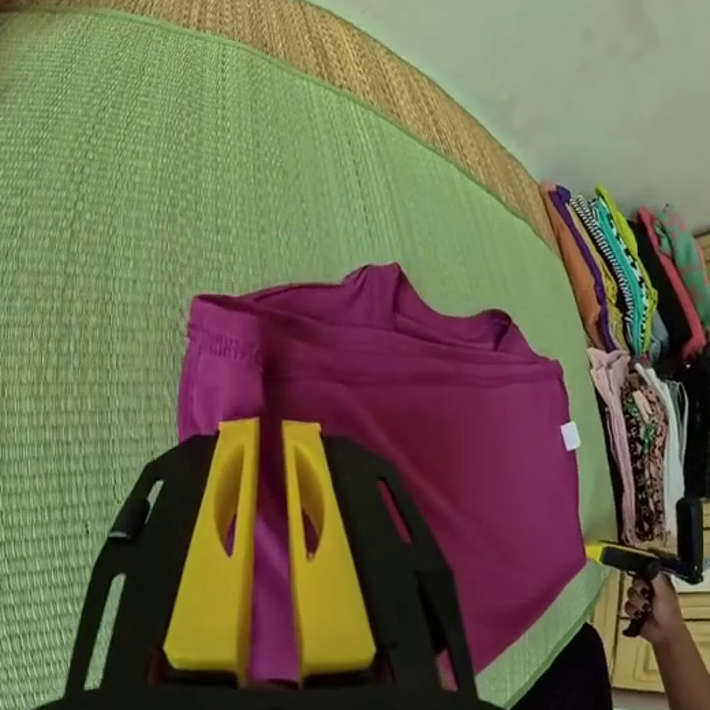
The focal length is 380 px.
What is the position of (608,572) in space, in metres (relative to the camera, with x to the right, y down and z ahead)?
(0.506, 0.368, 0.579)

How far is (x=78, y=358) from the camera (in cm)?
15.1

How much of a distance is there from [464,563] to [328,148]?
0.379 meters

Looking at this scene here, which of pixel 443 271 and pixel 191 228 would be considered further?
pixel 443 271

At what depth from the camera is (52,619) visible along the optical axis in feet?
0.332

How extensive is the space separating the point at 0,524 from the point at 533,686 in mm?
555

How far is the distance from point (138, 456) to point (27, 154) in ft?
0.627

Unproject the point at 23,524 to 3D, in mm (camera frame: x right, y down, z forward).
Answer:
(-137, 66, 109)

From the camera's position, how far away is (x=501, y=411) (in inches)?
14.82

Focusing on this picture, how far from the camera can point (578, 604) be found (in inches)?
17.54

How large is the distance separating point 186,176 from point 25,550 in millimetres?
235

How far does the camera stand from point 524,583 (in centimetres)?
33.5

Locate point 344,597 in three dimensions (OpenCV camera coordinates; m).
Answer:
(0.000, 0.046, 0.065)

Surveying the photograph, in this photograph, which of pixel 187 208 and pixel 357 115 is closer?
pixel 187 208

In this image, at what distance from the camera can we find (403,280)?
0.314 metres

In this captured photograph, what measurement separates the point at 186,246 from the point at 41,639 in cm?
22.0

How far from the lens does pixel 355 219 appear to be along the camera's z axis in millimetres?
327

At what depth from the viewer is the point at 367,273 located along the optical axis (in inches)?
10.95

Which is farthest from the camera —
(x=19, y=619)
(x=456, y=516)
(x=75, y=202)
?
(x=456, y=516)

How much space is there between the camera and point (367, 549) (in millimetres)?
77

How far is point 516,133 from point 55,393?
0.967m

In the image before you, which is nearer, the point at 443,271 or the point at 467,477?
the point at 467,477

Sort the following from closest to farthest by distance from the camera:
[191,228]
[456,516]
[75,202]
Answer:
[75,202] → [191,228] → [456,516]
